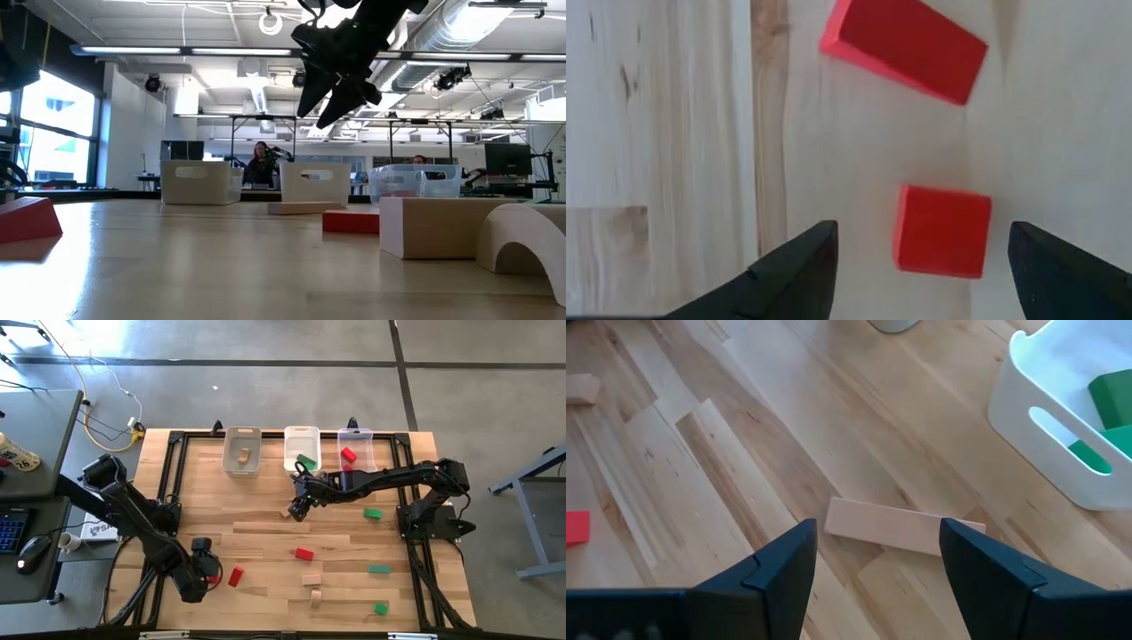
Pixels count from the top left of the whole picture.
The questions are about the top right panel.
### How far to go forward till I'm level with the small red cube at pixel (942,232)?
About 1.2 inches.

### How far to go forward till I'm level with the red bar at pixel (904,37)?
About 2.6 inches.

